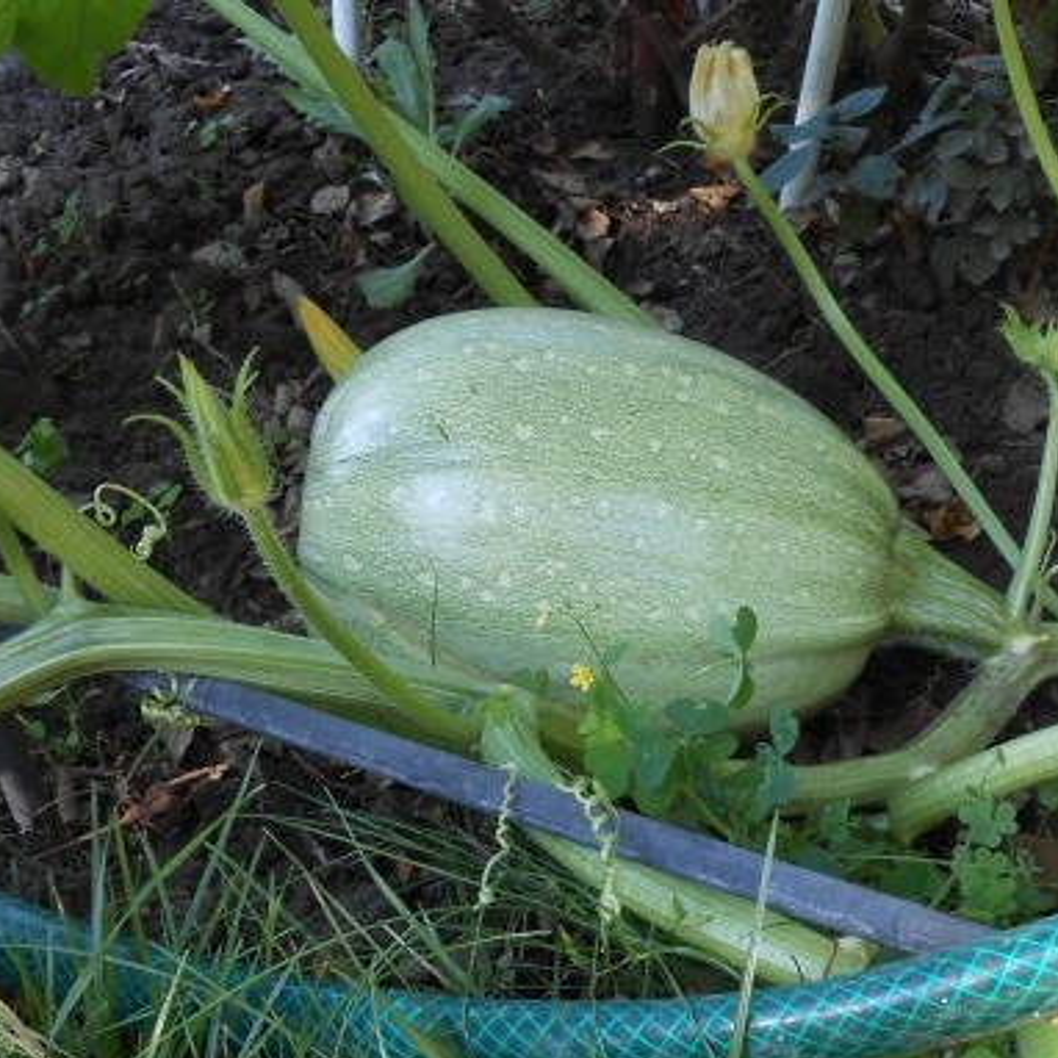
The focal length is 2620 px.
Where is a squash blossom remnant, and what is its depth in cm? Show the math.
Pixel: (220, 441)
Edges: (181, 355), (250, 513)
Size in the image = sqrt((250 - 181)^2 + (513 - 355)^2) = 172 px
Actual size: about 5.3 cm
Distance = focal length * actual size / size in the image = 2620 * 5.3 / 172 = 80.7 cm
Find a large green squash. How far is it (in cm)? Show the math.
Pixel: (599, 510)
Edges: (311, 455), (987, 594)
Size in the image = sqrt((987 - 311)^2 + (594 - 455)^2) = 690 px
Actual size: about 26.7 cm
Distance = focal length * actual size / size in the image = 2620 * 26.7 / 690 = 101.4 cm
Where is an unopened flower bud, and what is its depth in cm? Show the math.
Pixel: (724, 103)
Edges: (718, 42), (729, 162)
Size in the image = sqrt((729 - 718)^2 + (162 - 42)^2) = 121 px
Actual size: about 4.7 cm
Distance = focal length * actual size / size in the image = 2620 * 4.7 / 121 = 101.8 cm
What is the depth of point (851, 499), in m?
1.039
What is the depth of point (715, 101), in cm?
103.0
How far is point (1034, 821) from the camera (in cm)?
104.1
